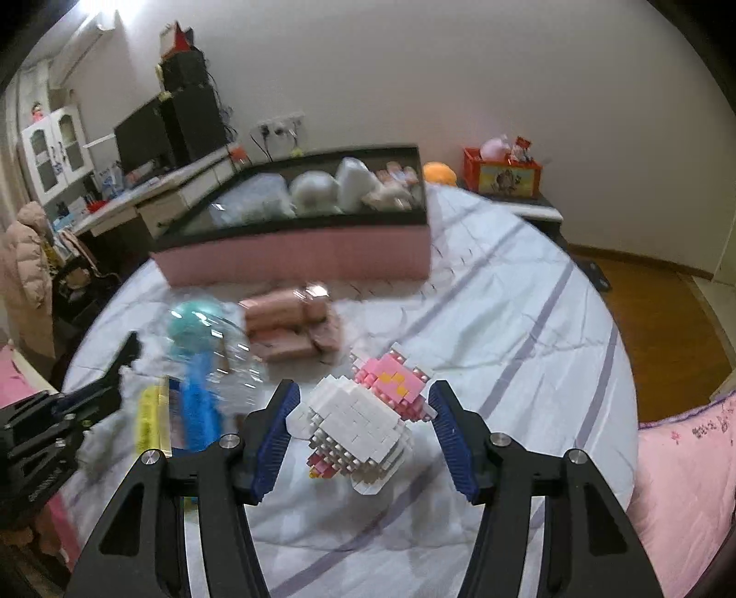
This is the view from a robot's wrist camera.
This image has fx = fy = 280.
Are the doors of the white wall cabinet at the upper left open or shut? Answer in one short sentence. The cabinet doors are shut.
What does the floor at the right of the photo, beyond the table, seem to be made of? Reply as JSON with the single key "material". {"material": "wood"}
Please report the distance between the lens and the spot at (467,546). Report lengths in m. 0.084
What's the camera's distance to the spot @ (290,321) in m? 0.152
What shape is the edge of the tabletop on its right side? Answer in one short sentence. The right edge of the tabletop is curved.
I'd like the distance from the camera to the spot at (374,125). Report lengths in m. 1.063
